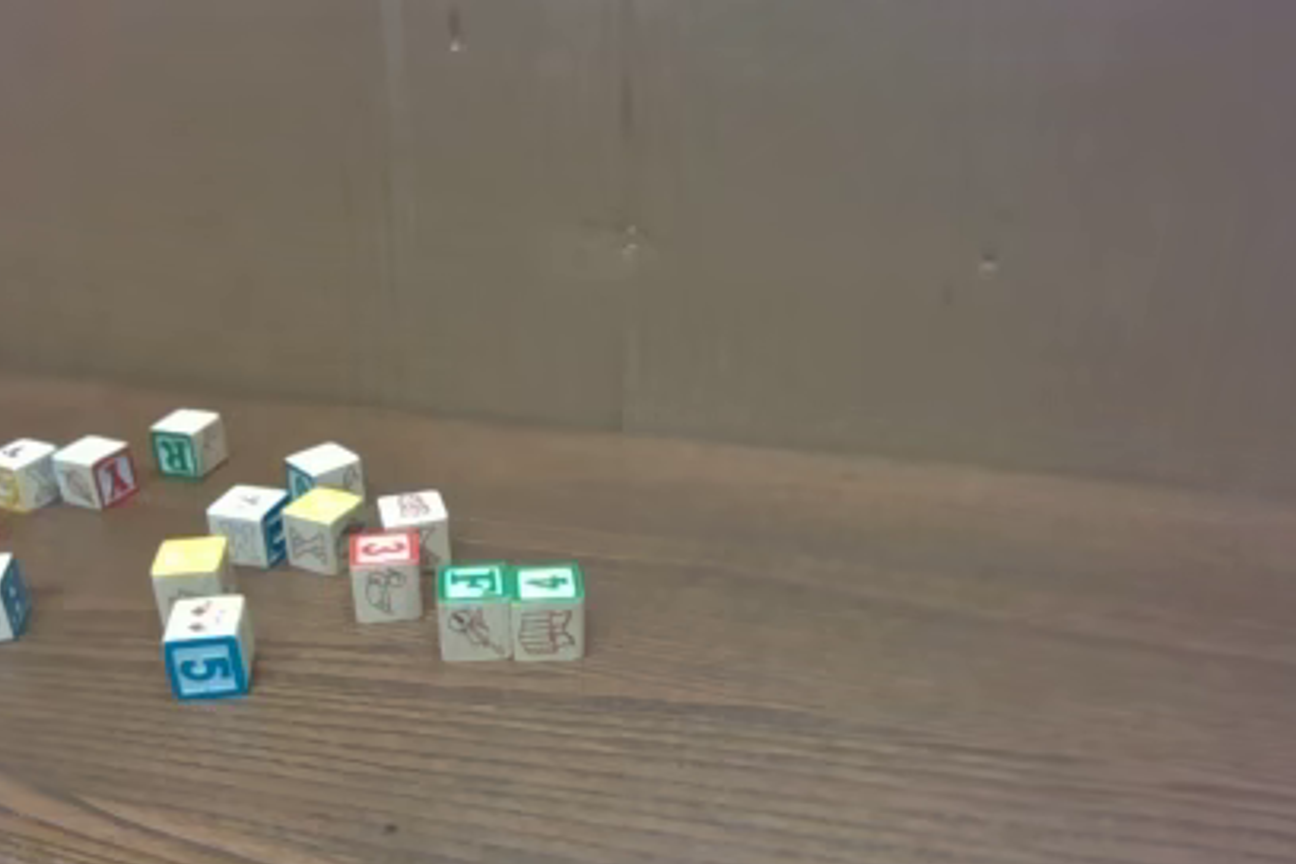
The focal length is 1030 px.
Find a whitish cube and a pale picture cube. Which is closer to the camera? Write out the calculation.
Whitish cube: pixel (243, 519), depth: about 49.8 cm
Pale picture cube: pixel (208, 646), depth: about 41.1 cm
Comparison: 41.1 < 49.8
Answer: pale picture cube
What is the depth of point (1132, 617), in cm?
45.0
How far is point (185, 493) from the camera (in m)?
0.589
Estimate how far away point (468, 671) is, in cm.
43.1
